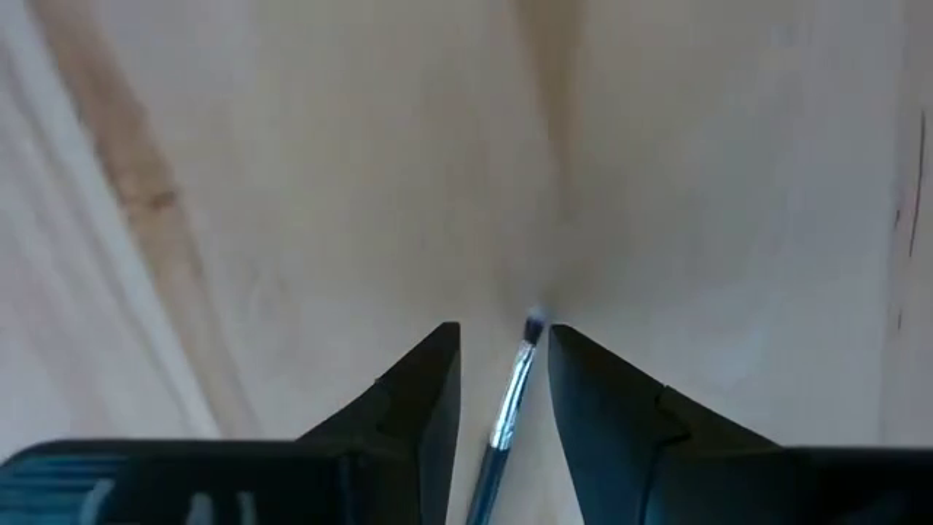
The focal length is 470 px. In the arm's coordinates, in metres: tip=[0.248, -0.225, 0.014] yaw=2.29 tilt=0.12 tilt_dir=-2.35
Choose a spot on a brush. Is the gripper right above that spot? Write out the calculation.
Brush: pixel (535, 321)
Going straight down, the gripper lands at: (508, 323)
Offset right in the picture ~ 0.007 m
Offset up in the picture ~ 0.000 m
Picture right, in the arm's axes = (cos(yaw), sin(yaw)) = (cos(2.29), sin(2.29)) = (-0.659, 0.752)
Picture up, in the arm's axes = (-sin(yaw), cos(yaw)) = (-0.752, -0.659)
Move = offset right * picture right + offset up * picture up = 0.007 * (-0.659, 0.752) + 0.000 * (-0.752, -0.659) = (-0.005, 0.005) m
New position = tip + move = (0.248, -0.225) + (-0.005, 0.005) = (0.243, -0.220) m
Distance to move = sqrt((-0.005)**2 + 0.005**2) = 0.007 m
Lined up (within 0.02 m)? 0.007 < 0.02, so yes
